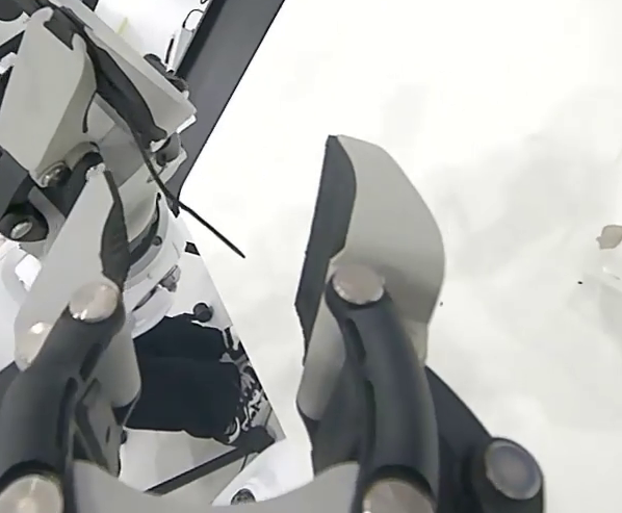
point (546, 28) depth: 30.6 centimetres
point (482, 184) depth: 32.1 centimetres
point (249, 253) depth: 48.3 centimetres
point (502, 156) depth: 31.5 centimetres
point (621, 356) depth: 25.5 centimetres
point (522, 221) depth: 29.9 centimetres
